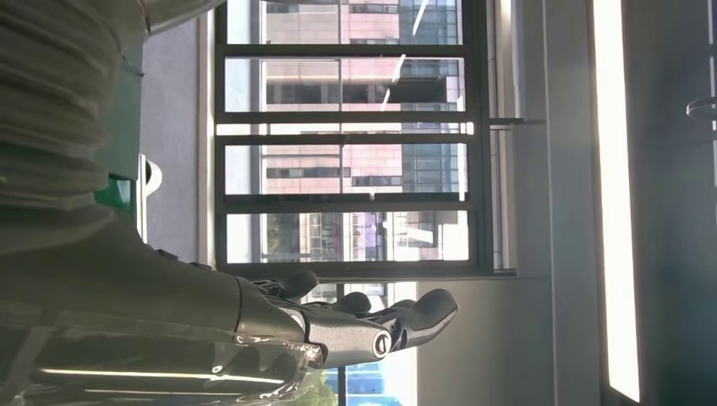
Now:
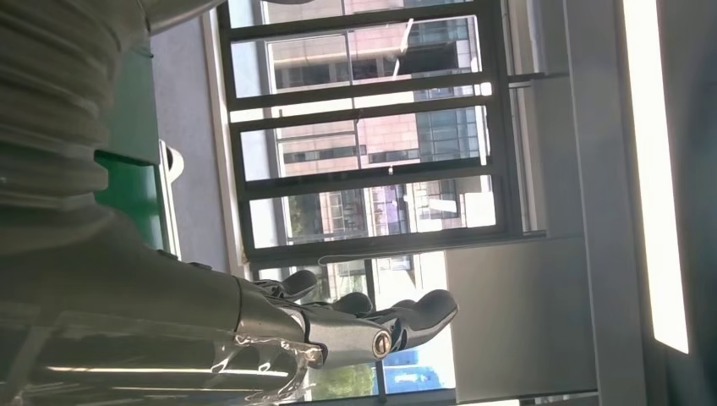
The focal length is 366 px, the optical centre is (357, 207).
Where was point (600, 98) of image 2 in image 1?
[574, 148]
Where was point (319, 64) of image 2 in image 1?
[311, 84]
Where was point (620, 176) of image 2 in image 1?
[588, 223]
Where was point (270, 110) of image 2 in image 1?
[258, 126]
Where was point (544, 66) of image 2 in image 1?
[524, 112]
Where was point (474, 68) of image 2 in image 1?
[460, 107]
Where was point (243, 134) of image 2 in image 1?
[228, 148]
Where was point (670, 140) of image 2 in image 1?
[632, 196]
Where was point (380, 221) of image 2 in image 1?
[357, 244]
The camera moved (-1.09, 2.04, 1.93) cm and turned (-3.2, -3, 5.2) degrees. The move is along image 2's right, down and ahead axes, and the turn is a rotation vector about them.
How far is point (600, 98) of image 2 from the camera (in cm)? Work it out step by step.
Match in image 1: (574, 148)
Lens distortion: small
With the camera's turn undone = (574, 148) rotated by (3.2, 3, -5.2) degrees = (596, 103)
Shift in y = 103 - 98 = 5 px, too small to triangulate
Estimated depth: about 181.3 cm
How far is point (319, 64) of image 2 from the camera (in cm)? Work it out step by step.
Match in image 1: (311, 84)
Lens distortion: small
With the camera's turn undone = (311, 84) rotated by (3.2, 3, -5.2) degrees = (318, 66)
Shift in y = 66 - 64 = 2 px, too small to triangulate
Estimated depth: about 214.6 cm
